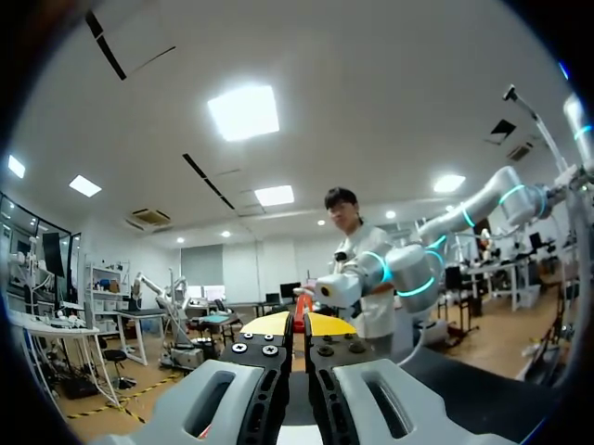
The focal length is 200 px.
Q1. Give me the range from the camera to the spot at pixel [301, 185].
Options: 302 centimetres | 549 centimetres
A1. 302 centimetres

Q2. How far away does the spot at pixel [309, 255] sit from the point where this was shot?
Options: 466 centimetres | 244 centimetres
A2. 466 centimetres

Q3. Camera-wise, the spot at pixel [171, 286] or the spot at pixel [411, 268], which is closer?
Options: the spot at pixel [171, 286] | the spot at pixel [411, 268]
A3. the spot at pixel [411, 268]

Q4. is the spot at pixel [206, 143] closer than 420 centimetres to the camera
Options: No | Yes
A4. Yes

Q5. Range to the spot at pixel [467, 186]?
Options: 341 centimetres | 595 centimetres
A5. 341 centimetres

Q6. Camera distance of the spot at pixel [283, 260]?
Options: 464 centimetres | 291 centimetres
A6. 464 centimetres

